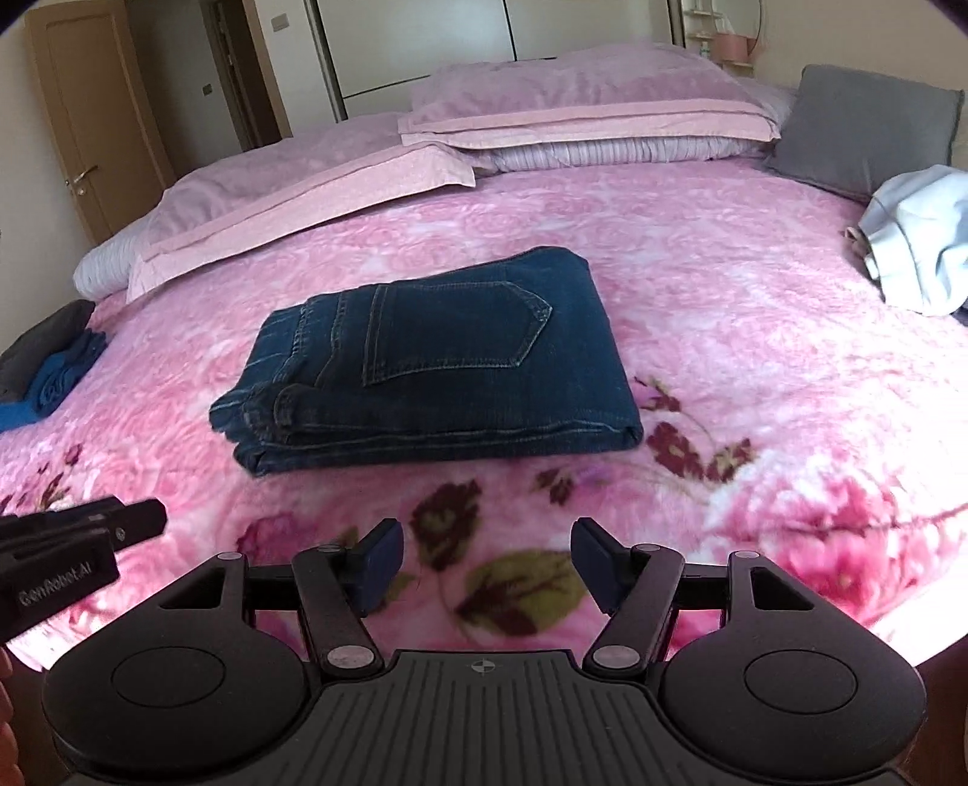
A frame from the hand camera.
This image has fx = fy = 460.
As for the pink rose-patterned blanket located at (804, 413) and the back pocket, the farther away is the back pocket.
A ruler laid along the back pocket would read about 15 cm.
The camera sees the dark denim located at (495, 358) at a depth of 33 cm.
